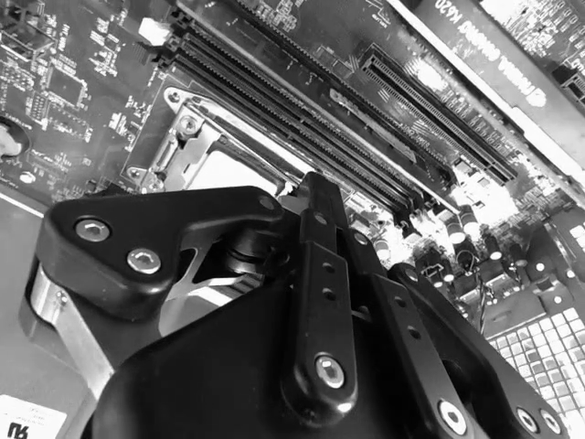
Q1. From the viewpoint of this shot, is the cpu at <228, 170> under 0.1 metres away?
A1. no

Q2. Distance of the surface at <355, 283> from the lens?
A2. I'd estimate 0.103 metres.

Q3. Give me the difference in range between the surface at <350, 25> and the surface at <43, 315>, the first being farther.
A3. Roughly 0.063 metres farther from the camera.

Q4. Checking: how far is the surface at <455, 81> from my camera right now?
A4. Approximately 0.083 metres.

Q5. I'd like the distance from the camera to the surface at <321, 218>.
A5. Roughly 0.117 metres.

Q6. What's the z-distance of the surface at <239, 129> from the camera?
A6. I'd say 0.174 metres.

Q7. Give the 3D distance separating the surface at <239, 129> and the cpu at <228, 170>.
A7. Best guess: 0.022 metres.

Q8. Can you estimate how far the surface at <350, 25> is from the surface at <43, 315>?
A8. Best guess: 0.138 metres.

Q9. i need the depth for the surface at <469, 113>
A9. The camera is 0.158 metres from the surface at <469, 113>.

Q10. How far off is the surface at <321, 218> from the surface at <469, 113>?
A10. Looks like 0.092 metres.

